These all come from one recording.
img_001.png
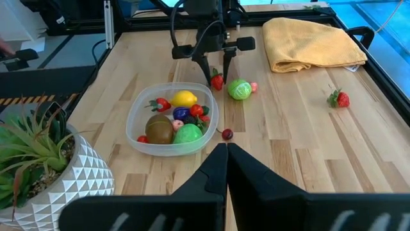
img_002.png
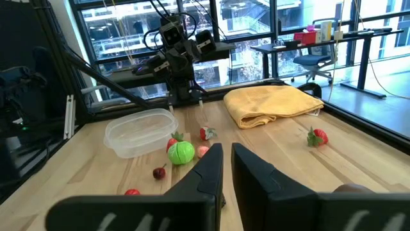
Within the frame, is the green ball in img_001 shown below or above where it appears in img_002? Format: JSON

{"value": "above"}

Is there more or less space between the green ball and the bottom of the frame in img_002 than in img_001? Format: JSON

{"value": "less"}

